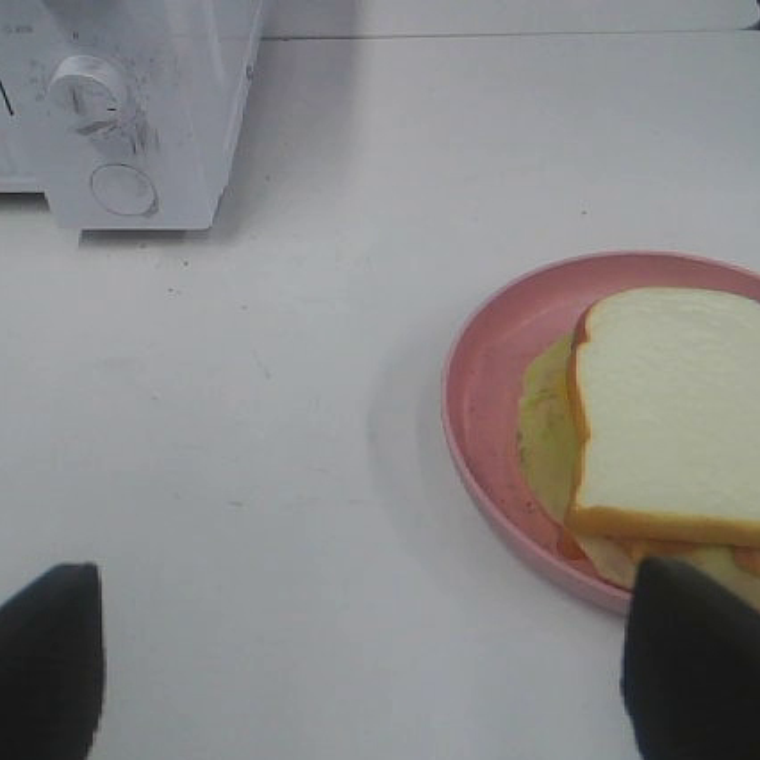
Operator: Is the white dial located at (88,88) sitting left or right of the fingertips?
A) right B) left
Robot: B) left
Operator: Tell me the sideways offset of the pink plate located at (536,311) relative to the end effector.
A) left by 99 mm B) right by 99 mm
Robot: B) right by 99 mm
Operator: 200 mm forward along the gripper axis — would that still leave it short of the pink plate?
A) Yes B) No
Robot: A) Yes
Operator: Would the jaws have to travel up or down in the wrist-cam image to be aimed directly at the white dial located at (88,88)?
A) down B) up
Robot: B) up
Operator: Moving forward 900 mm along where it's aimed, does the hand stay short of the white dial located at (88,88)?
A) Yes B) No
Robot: B) No
